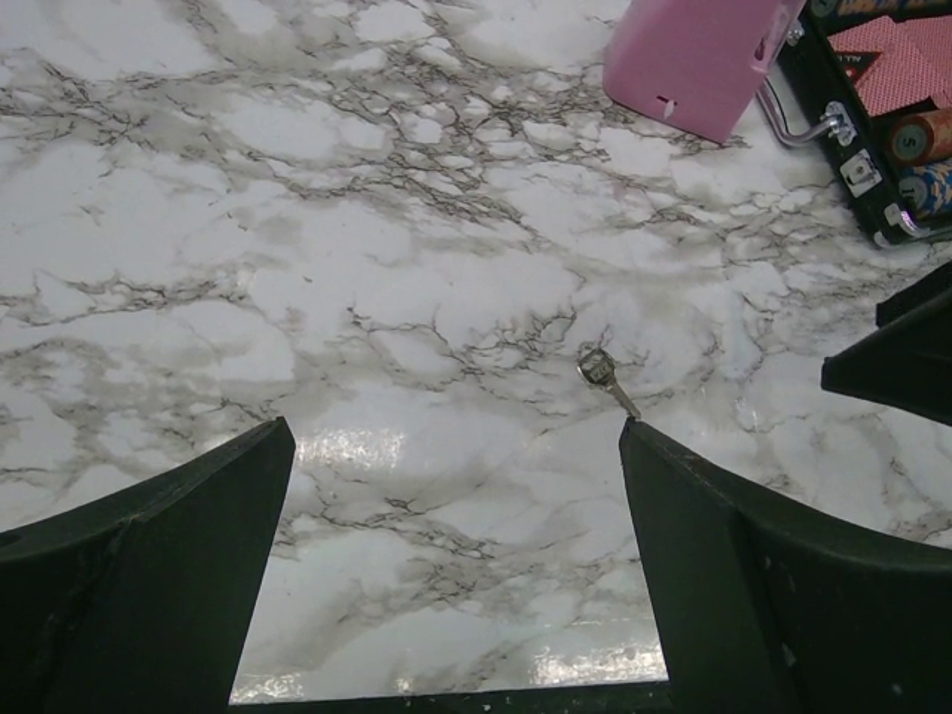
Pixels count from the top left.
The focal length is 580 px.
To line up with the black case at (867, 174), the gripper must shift right.
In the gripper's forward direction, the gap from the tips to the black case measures three hundred two millimetres.
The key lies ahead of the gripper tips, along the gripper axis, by one hundred sixty-three millimetres.
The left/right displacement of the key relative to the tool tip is eighty-four millimetres right.
